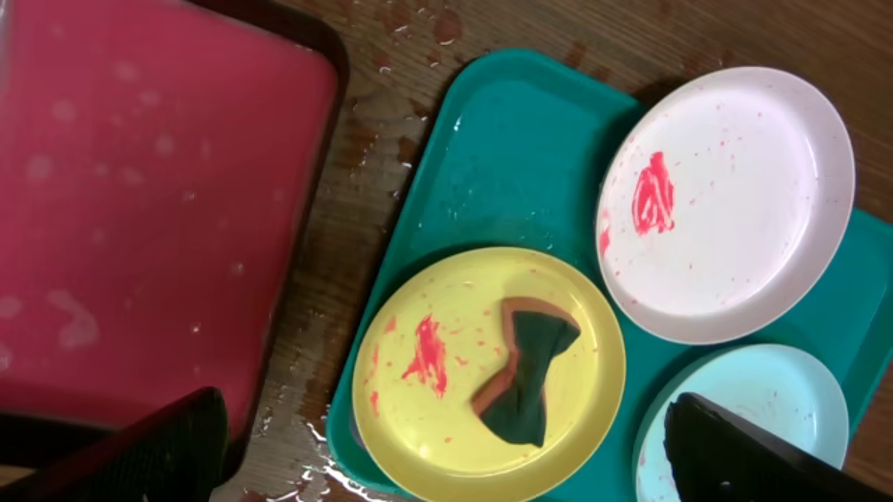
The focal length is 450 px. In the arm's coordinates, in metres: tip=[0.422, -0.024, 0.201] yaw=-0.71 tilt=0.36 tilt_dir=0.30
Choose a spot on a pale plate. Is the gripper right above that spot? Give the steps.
Pale plate: pixel (768, 381)
Where the gripper would land: (386, 260)
Gap right in the image ≈ 0.302 m
Gap up in the image ≈ -0.107 m
Image right, in the arm's axes = (cos(yaw), sin(yaw)) = (cos(-0.71), sin(-0.71)) = (0.758, -0.652)
Image up, in the arm's axes = (-sin(yaw), cos(yaw)) = (0.652, 0.758)
Move = gap right · image right + gap up · image up = 0.302 · (0.758, -0.652) + (-0.107) · (0.652, 0.758) = (0.159, -0.278) m
Target = tip + move = (0.422, -0.024) + (0.159, -0.278) = (0.581, -0.302) m
Distance to move = √(0.159² + (-0.278)²) = 0.320 m
Lined up (within 0.02 m)? 0.320 ≥ 0.02, so no
